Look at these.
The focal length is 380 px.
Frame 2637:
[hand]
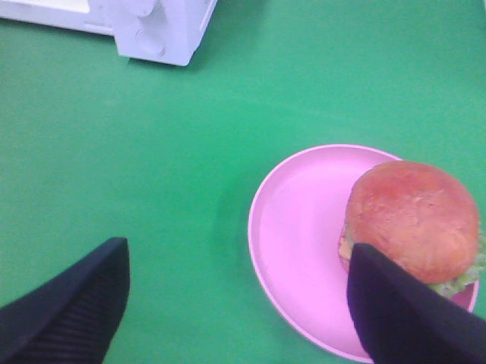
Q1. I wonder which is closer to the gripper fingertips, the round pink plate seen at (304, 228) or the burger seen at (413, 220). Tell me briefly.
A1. It's the burger that's closer.

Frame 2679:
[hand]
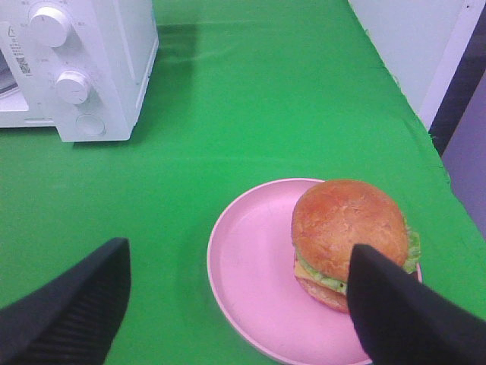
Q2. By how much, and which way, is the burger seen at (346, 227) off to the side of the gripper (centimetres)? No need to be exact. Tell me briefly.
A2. Just about 9 centimetres to the right.

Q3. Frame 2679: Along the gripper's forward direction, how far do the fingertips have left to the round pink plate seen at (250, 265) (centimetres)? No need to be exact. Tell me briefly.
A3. Approx. 23 centimetres.

